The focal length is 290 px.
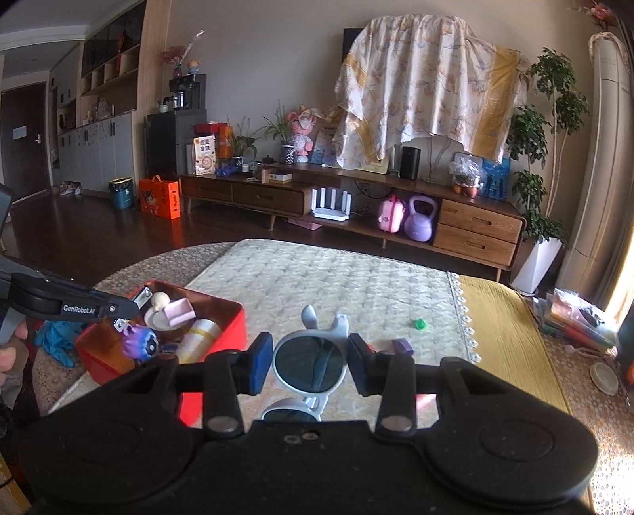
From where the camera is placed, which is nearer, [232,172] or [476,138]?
[476,138]

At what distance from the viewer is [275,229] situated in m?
2.09

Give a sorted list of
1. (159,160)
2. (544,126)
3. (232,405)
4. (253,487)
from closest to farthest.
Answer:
(253,487) → (232,405) → (544,126) → (159,160)

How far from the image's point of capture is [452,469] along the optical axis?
0.04 metres

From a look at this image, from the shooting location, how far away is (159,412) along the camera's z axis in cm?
5.5

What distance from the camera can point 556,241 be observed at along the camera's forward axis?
1279mm

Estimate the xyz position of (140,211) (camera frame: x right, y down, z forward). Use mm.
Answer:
(-1581, -545, 2381)

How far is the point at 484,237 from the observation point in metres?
1.46

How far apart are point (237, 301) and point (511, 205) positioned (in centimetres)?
176.4

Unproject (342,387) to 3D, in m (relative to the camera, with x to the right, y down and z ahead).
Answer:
(0.040, 0.148, 0.353)

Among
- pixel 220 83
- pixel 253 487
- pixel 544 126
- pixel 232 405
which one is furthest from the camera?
pixel 220 83

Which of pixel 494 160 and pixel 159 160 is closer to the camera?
pixel 494 160

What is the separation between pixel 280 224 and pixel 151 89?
6.464ft

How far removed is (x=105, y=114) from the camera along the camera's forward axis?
2.56 meters

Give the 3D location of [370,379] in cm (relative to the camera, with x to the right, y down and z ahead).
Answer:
(2.0, 3.6, 9.2)

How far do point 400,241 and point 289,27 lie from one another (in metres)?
1.76

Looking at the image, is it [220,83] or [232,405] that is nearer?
[232,405]

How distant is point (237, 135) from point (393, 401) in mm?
2513

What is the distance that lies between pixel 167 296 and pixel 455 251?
156.6 centimetres

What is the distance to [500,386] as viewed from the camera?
67mm

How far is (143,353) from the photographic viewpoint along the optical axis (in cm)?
32.3

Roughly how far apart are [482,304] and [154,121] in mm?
2690

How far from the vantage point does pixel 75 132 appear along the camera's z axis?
8.969ft
